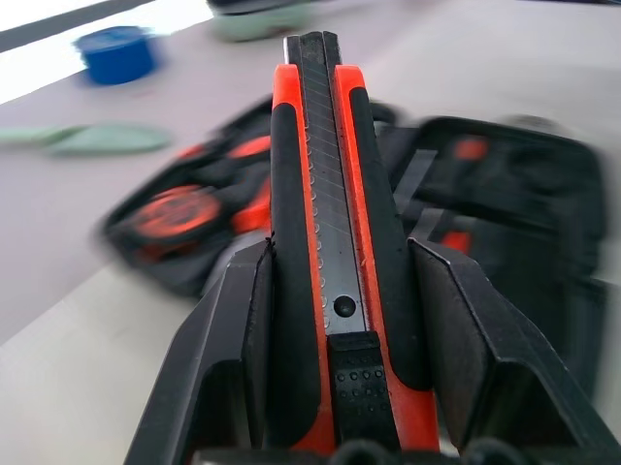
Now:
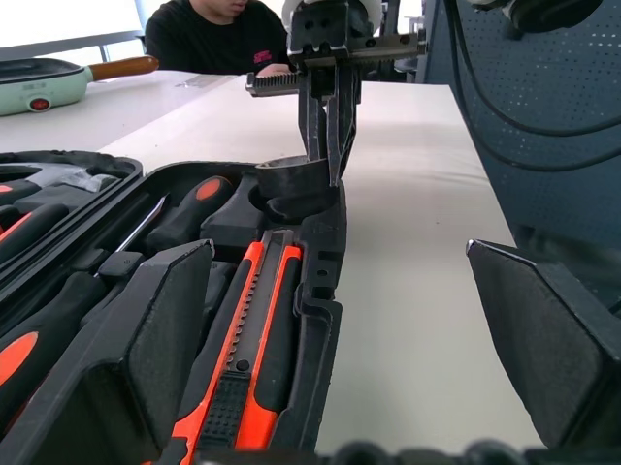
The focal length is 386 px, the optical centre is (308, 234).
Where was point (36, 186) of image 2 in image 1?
hidden
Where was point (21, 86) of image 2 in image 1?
[271, 14]
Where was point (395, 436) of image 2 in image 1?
out of view
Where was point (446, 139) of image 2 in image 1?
out of view
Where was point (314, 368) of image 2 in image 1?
[588, 330]
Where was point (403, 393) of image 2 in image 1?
out of view
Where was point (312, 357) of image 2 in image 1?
[585, 321]
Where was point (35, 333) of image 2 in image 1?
hidden
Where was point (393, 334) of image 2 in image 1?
out of view
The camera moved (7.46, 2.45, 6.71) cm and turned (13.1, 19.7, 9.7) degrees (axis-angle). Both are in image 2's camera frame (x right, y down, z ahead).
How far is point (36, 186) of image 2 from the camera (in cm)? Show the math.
In image 1: hidden, so can't triangulate
Depth by eye ≈ 26.1 cm
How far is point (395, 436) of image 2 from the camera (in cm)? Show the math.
In image 1: out of view, so can't triangulate
Depth by eye ≈ 13.8 cm
